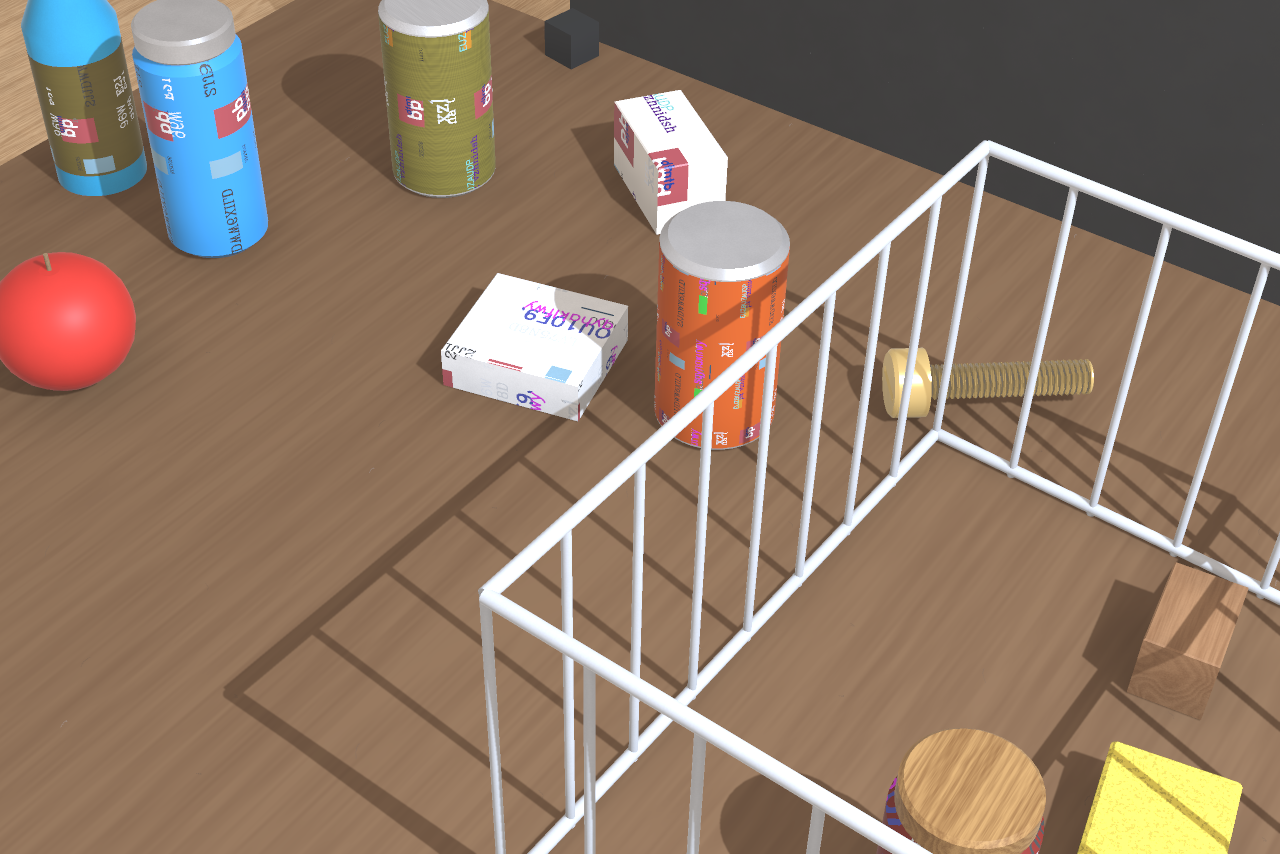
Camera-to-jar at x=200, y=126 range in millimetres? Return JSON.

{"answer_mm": 1003}

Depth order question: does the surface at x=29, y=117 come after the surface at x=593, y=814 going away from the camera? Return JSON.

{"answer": true}

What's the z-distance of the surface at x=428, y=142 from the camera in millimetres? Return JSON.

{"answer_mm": 1090}

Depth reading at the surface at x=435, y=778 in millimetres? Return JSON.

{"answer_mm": 792}

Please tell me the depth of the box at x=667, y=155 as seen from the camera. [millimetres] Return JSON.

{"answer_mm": 1075}

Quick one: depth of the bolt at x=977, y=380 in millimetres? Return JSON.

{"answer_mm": 963}

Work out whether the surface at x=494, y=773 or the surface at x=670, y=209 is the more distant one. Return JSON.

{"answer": "surface at x=670, y=209"}

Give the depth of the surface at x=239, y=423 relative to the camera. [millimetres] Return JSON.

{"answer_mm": 963}

